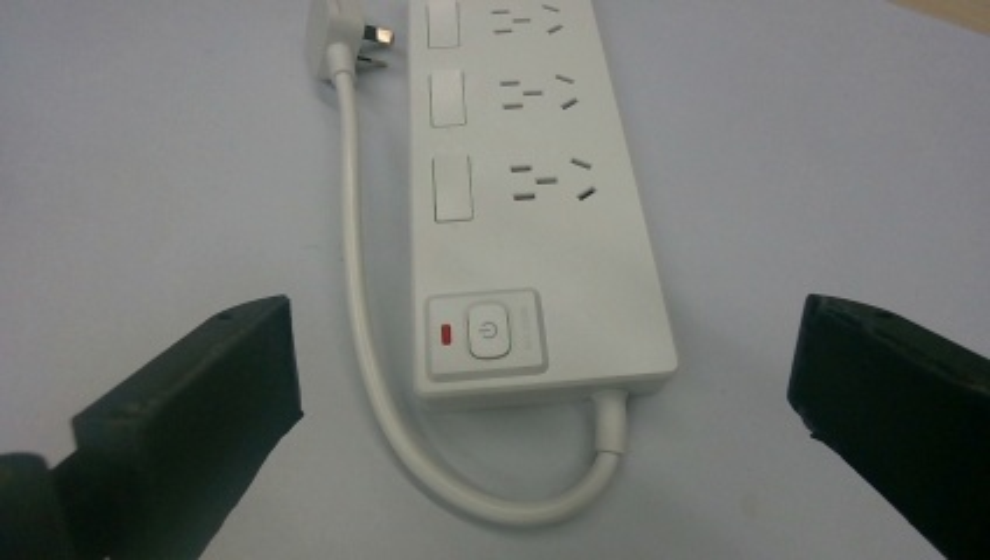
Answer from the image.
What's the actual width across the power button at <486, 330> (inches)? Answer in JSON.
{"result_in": 0.5}

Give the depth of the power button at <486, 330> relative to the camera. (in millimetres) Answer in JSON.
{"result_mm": 164}

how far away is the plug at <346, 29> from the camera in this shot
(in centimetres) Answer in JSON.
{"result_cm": 22.3}

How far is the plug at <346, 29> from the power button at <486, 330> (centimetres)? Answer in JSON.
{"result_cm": 15.4}

